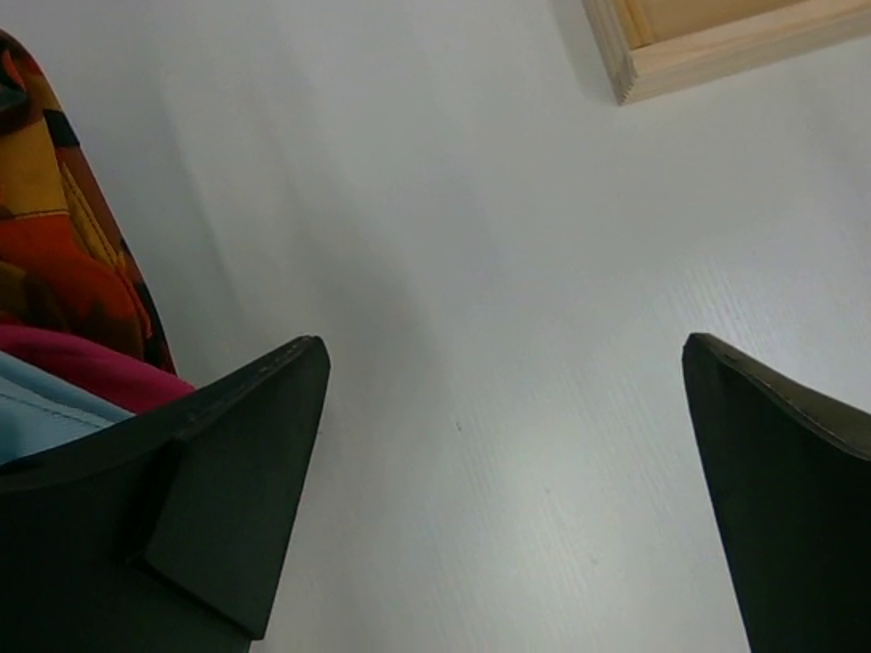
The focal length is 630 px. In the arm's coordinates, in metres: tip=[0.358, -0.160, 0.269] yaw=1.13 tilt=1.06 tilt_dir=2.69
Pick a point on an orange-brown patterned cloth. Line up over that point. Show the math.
Orange-brown patterned cloth: pixel (58, 269)
Spot straight below the gripper: (498, 375)
Error right in the picture ≈ -0.184 m
Error up in the picture ≈ 0.039 m
Picture right, in the arm's axes = (cos(yaw), sin(yaw)) = (cos(1.13), sin(1.13)) = (0.427, 0.904)
Picture up, in the arm's axes = (-sin(yaw), cos(yaw)) = (-0.904, 0.427)
Move = error right * picture right + error up * picture up = -0.184 * (0.427, 0.904) + 0.039 * (-0.904, 0.427) = (-0.114, -0.150) m
New position = tip + move = (0.358, -0.160) + (-0.114, -0.150) = (0.244, -0.310) m
Distance to move = sqrt((-0.114)^2 + (-0.150)^2) = 0.188 m
Lined up to begin with (within 0.02 m)? 0.188 >= 0.02, so no
